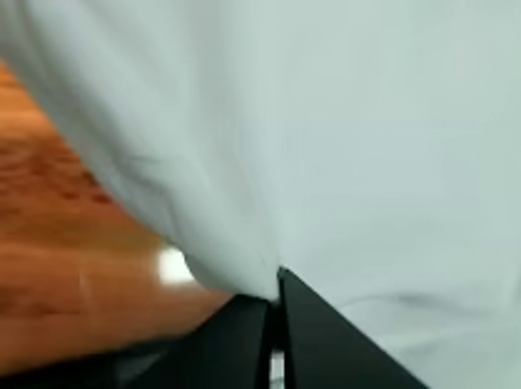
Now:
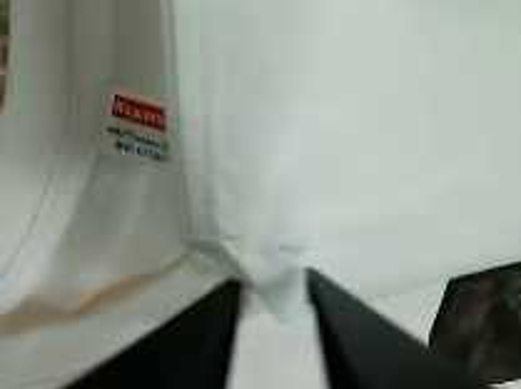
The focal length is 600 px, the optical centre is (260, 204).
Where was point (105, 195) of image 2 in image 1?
out of view
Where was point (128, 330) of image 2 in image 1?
out of view
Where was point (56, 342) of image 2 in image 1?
out of view
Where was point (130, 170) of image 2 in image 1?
out of view
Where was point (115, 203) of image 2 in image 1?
out of view
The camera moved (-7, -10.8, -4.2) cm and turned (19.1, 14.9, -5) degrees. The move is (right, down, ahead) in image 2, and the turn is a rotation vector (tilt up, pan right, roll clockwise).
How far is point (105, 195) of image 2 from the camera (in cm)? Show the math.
Match in image 1: out of view, so can't triangulate
Depth by eye ≈ 17.9 cm
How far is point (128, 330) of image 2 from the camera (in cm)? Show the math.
Match in image 1: out of view, so can't triangulate
Depth by eye ≈ 19.6 cm
